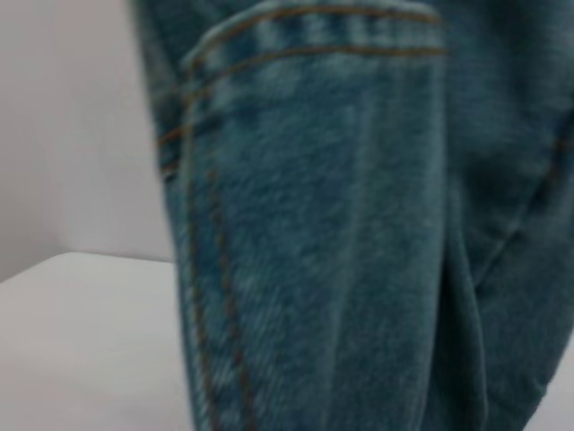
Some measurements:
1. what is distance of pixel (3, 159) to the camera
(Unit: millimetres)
646 millimetres
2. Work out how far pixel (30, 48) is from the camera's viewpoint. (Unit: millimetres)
540 millimetres
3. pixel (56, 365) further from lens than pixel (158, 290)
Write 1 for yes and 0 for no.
0
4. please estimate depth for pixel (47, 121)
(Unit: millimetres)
582 millimetres
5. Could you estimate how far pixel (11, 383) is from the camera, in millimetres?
429 millimetres
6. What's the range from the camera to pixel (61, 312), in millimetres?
536 millimetres
